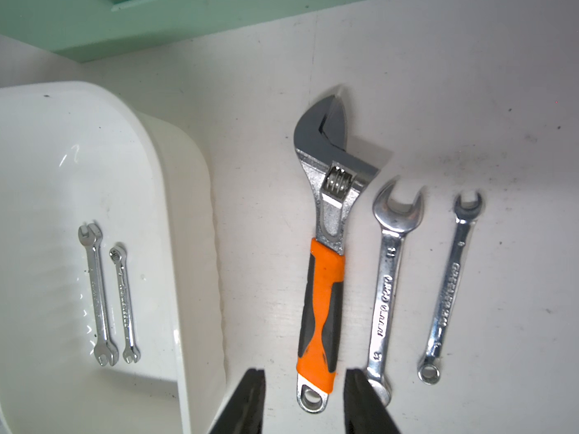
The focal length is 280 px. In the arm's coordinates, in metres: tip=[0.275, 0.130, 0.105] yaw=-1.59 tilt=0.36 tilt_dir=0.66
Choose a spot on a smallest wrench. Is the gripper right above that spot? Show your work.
Smallest wrench: pixel (125, 305)
Where the gripper would land: (330, 286)
Gap right in the picture: about -0.174 m
Gap up in the picture: about -0.037 m
Picture right, in the arm's axes = (cos(yaw), sin(yaw)) = (cos(-1.59), sin(-1.59)) = (-0.019, -1.000)
Picture up, in the arm's axes = (-sin(yaw), cos(yaw)) = (1.000, -0.019)
Move = gap right * picture right + gap up * picture up = -0.174 * (-0.019, -1.000) + (-0.037) * (1.000, -0.019) = (-0.034, 0.175) m
Target = tip + move = (0.275, 0.130) + (-0.034, 0.175) = (0.241, 0.305) m
Distance to move = sqrt((-0.034)^2 + 0.175^2) = 0.178 m
Lined up (within 0.02 m)? 0.178 >= 0.02, so no
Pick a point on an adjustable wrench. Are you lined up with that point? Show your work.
Adjustable wrench: pixel (322, 289)
Where the gripper would land: (330, 286)
Gap right in the picture: about -0.006 m
Gap up in the picture: about -0.002 m
Picture right, in the arm's axes = (cos(yaw), sin(yaw)) = (cos(-1.59), sin(-1.59)) = (-0.019, -1.000)
Picture up, in the arm's axes = (-sin(yaw), cos(yaw)) = (1.000, -0.019)
Move = gap right * picture right + gap up * picture up = -0.006 * (-0.019, -1.000) + (-0.002) * (1.000, -0.019) = (-0.002, 0.006) m
Target = tip + move = (0.275, 0.130) + (-0.002, 0.006) = (0.273, 0.136) m
Distance to move = sqrt((-0.002)^2 + 0.006^2) = 0.006 m
Lined up (within 0.02 m)? 0.006 < 0.02, so yes
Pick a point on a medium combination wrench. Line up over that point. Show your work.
Medium combination wrench: pixel (386, 280)
Where the gripper would land: (330, 286)
Gap right in the picture: about 0.035 m
Gap up in the picture: about 0.004 m
Picture right, in the arm's axes = (cos(yaw), sin(yaw)) = (cos(-1.59), sin(-1.59)) = (-0.019, -1.000)
Picture up, in the arm's axes = (-sin(yaw), cos(yaw)) = (1.000, -0.019)
Move = gap right * picture right + gap up * picture up = 0.035 * (-0.019, -1.000) + 0.004 * (1.000, -0.019) = (0.003, -0.035) m
Target = tip + move = (0.275, 0.130) + (0.003, -0.035) = (0.278, 0.095) m
Distance to move = sqrt(0.003^2 + (-0.035)^2) = 0.035 m
Already lined up (within 0.02 m)? 0.035 >= 0.02, so no
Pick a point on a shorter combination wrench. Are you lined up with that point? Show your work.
Shorter combination wrench: pixel (451, 289)
Where the gripper would land: (330, 286)
Gap right in the picture: about 0.074 m
Gap up in the picture: about 0.000 m
Picture right, in the arm's axes = (cos(yaw), sin(yaw)) = (cos(-1.59), sin(-1.59)) = (-0.019, -1.000)
Picture up, in the arm's axes = (-sin(yaw), cos(yaw)) = (1.000, -0.019)
Move = gap right * picture right + gap up * picture up = 0.074 * (-0.019, -1.000) + 0.000 * (1.000, -0.019) = (-0.001, -0.074) m
Target = tip + move = (0.275, 0.130) + (-0.001, -0.074) = (0.274, 0.056) m
Distance to move = sqrt((-0.001)^2 + (-0.074)^2) = 0.074 m
Lined up (within 0.02 m)? 0.074 >= 0.02, so no
